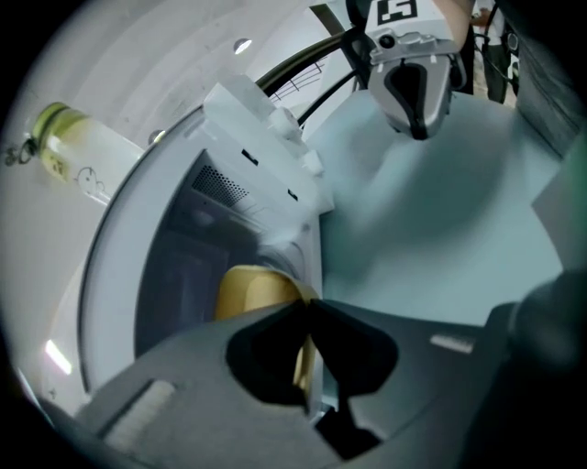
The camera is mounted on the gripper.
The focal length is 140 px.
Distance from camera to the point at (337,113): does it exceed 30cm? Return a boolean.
true

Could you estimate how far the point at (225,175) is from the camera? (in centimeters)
13.1cm

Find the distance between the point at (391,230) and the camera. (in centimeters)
20.1cm

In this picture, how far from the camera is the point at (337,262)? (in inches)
9.3in

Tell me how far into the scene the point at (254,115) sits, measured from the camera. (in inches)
4.7in

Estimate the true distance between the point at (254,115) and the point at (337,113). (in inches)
19.5in

